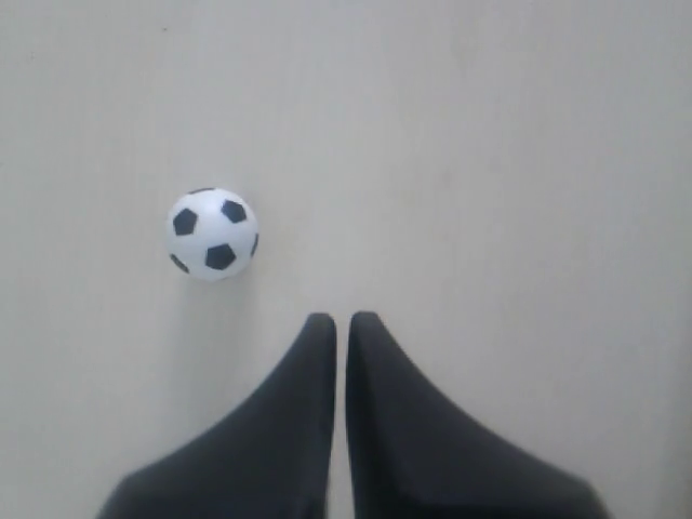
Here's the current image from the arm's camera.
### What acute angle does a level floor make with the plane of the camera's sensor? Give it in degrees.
9 degrees.

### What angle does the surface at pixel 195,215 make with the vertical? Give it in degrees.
66 degrees.

